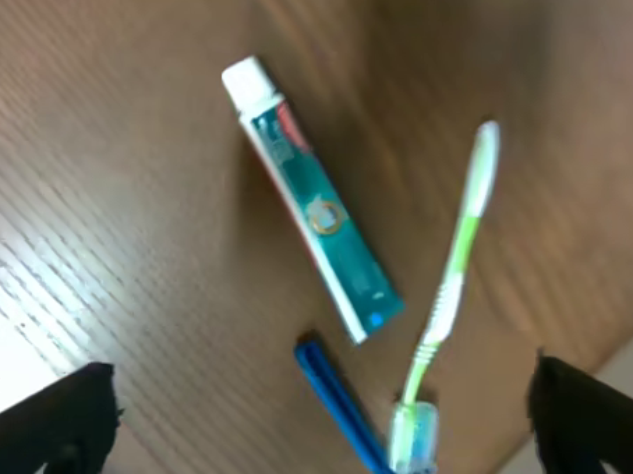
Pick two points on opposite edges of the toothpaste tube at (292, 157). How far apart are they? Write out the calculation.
True size ≈ 14.6 cm
Edge pixels: (242, 60), (380, 326)
Apparent size = √((380 - 242)² + (326 - 60)²) = 300 px
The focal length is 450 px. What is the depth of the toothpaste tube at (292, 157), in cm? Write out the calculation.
Distance = focal length · true size / apparent size = 450 · 14.6 / 300 = 21.9 cm
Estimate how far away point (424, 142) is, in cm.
23.7
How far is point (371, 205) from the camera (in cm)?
23.4
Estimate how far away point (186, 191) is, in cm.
21.1
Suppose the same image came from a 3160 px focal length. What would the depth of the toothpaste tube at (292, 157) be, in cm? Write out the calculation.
Distance = focal length · true size / apparent size = 3160 · 14.6 / 300 = 153.8 cm
